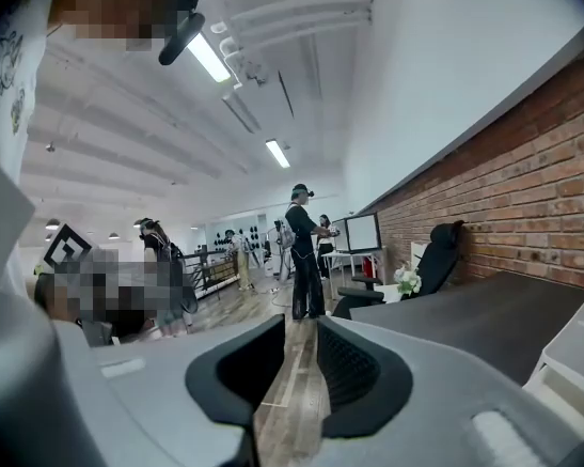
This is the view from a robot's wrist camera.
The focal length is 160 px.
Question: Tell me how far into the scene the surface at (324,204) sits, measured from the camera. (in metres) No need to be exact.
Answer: Approx. 3.8 m

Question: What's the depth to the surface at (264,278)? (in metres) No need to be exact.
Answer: Approx. 4.1 m

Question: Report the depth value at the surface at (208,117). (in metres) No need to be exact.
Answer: Approx. 2.1 m

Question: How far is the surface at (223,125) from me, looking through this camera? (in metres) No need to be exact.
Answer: Approx. 2.4 m

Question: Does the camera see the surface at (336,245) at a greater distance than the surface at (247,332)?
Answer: Yes

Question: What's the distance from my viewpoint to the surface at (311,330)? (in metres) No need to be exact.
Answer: Approx. 1.5 m

